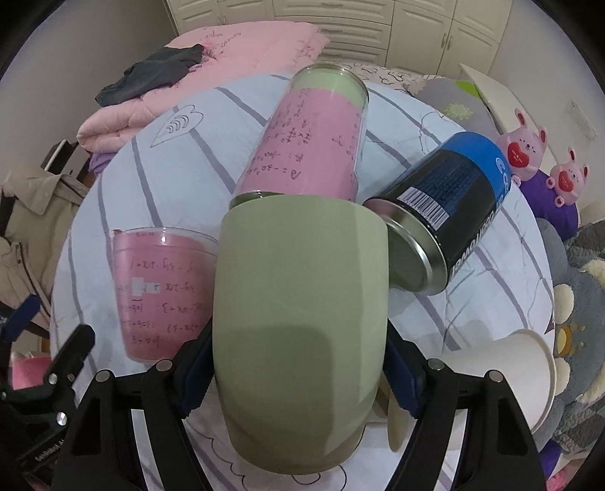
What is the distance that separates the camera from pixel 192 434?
11.3 cm

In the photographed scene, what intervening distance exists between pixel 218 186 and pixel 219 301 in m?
0.12

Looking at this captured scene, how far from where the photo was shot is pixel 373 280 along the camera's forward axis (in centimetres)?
7.6

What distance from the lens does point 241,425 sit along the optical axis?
71 mm

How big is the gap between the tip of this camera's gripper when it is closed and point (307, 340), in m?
0.06

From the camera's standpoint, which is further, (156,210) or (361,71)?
(361,71)

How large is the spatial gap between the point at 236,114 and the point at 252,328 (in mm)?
220

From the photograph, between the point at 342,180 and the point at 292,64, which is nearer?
the point at 342,180

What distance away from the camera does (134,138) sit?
0.21 metres

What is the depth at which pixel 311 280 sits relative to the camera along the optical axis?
0.230 feet

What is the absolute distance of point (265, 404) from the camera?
6.7 centimetres

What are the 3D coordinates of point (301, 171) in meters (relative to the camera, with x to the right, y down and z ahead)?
(0.001, -0.039, 0.099)

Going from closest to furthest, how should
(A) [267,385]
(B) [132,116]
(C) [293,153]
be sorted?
(A) [267,385], (C) [293,153], (B) [132,116]

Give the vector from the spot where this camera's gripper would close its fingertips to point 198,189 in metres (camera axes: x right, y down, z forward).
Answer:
(-0.082, -0.093, 0.043)

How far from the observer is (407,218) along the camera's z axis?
0.09 m

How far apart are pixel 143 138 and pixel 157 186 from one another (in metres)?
0.10

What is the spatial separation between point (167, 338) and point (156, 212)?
0.400ft

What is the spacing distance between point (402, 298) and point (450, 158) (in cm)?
9.2

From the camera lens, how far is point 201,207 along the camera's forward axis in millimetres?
166

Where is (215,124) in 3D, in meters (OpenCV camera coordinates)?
(-0.084, -0.138, 0.198)

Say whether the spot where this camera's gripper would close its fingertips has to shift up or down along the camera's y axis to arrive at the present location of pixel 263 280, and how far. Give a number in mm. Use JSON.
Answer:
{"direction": "up", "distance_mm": 30}

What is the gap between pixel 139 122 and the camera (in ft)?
1.76

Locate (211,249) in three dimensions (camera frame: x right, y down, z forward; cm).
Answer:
(-4.7, -0.5, 12.1)

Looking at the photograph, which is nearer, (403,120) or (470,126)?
(403,120)

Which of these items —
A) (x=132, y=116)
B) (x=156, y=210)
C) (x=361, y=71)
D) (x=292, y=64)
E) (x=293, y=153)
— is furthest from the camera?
(x=361, y=71)

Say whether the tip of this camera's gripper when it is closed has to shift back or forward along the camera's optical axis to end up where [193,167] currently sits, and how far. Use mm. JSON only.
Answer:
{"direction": "forward", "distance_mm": 52}

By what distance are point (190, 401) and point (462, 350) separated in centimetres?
12.1
